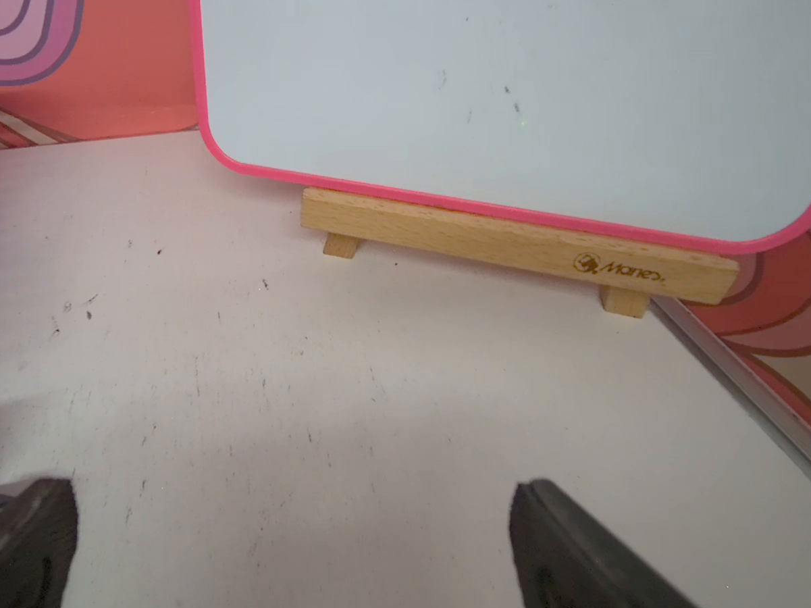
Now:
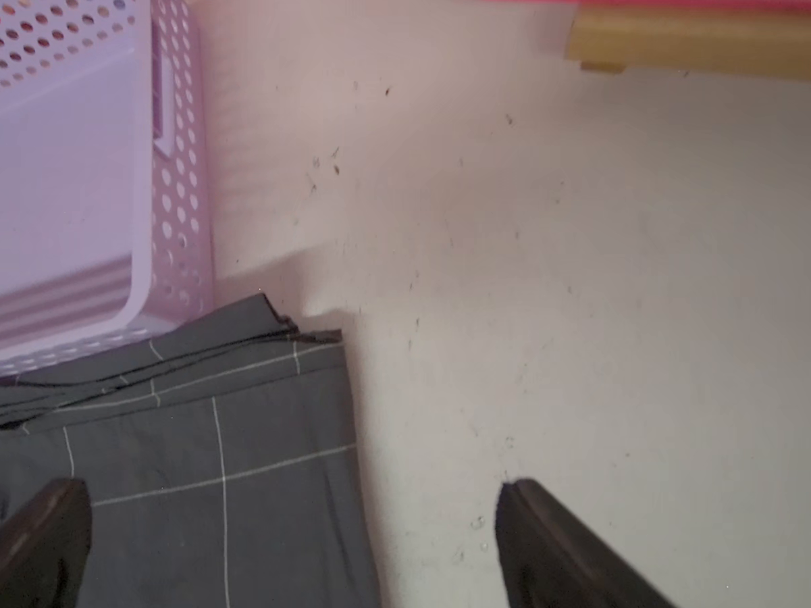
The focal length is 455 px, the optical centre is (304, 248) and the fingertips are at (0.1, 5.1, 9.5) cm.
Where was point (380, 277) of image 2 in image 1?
[110, 430]
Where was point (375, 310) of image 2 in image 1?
[94, 470]
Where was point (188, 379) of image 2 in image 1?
out of view
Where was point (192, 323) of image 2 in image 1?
out of view
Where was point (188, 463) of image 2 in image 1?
out of view
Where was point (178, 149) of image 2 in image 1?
out of view
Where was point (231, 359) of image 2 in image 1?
out of view
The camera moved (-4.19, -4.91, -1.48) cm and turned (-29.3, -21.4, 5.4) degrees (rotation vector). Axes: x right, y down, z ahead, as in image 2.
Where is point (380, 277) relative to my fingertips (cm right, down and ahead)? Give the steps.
In image 1: (110, 430)
Lens distortion: small, but non-square pixels can throw off triangulation
Depth by eye ≈ 24.5 cm
Right of the camera = (x - centre x) × depth / focal length = (380 - 304) × 24.5 / 455 = 4.1 cm
Down from the camera = (y - centre y) × depth / focal length = (277 - 248) × 24.5 / 455 = 1.6 cm
From the fingertips = (right, down, depth) - fingertips = (4.1, 1.6, 24.5) - (0.1, 5.1, 9.5) = (4.0, -3.5, 15.0) cm
Is that point where the fingertips would close? no
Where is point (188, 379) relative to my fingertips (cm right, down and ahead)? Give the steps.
In image 1: out of view, so can't triangulate
Depth by eye ≈ 24.8 cm
Right of the camera ≈ -6.3 cm
Down from the camera ≈ 6.7 cm
From the fingertips = (right, down, depth) - fingertips = (-6.3, 6.7, 24.8) - (0.1, 5.1, 9.5) = (-6.4, 1.6, 15.3) cm
Is that point where the fingertips would close? no
